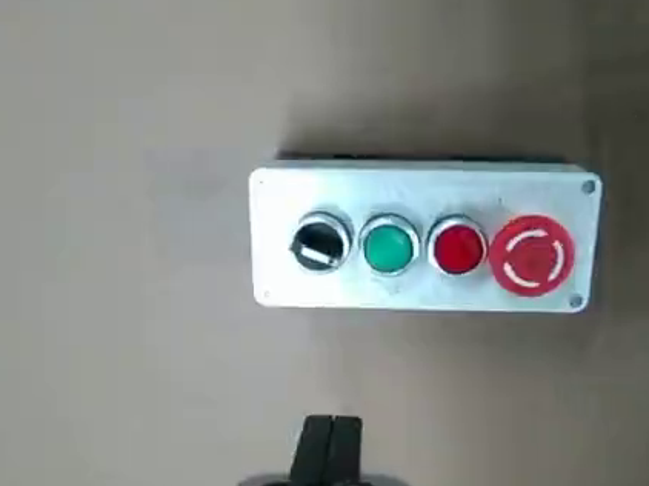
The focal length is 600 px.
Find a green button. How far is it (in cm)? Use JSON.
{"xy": [389, 252], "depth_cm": 28.5}
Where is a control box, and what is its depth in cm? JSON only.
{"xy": [495, 237], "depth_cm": 27.4}
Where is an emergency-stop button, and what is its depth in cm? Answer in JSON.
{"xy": [529, 254], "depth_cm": 27.3}
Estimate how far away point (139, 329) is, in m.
0.386
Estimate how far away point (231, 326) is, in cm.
38.3
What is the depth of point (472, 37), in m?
0.330
